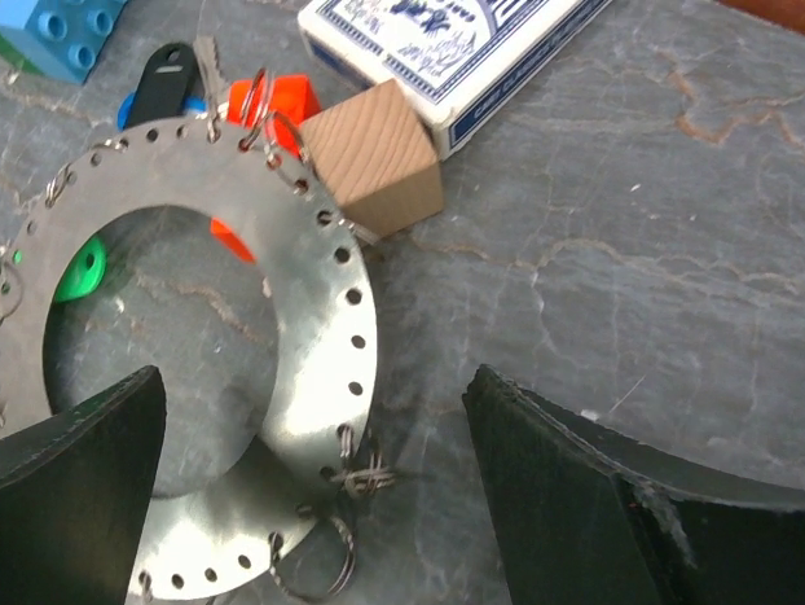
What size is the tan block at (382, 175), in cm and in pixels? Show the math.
Actual size ≈ 4.0 cm
Edges: (346, 100), (407, 226)
Apparent size = √((407 − 346)² + (226 − 100)²) = 140 px
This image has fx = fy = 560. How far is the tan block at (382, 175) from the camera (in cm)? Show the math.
Distance = focal length × actual size ÷ apparent size = 560 × 4.0 ÷ 140 = 16.0 cm
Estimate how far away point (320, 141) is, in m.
0.153
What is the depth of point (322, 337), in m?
0.143
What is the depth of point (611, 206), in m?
0.158
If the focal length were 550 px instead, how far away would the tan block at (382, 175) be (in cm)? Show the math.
Distance = focal length × actual size ÷ apparent size = 550 × 4.0 ÷ 140 = 15.7 cm
